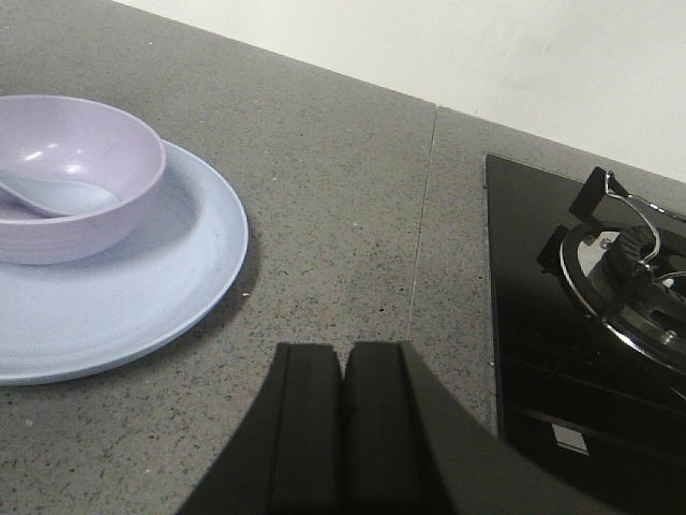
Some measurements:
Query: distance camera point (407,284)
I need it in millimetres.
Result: ~386 mm.
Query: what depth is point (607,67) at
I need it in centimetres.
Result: ~59.7 cm.
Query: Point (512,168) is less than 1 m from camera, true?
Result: Yes.
